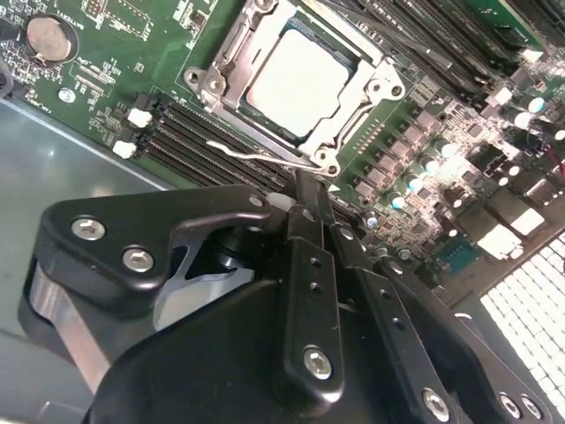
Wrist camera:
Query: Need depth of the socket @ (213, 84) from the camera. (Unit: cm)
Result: 18.4 cm
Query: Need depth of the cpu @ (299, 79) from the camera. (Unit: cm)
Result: 18.1 cm
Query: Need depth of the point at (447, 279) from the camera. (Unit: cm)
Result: 24.5 cm
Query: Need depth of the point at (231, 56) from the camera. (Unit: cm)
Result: 17.7 cm
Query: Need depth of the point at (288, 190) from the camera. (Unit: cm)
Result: 15.3 cm
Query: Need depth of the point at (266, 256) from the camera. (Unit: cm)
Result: 11.2 cm
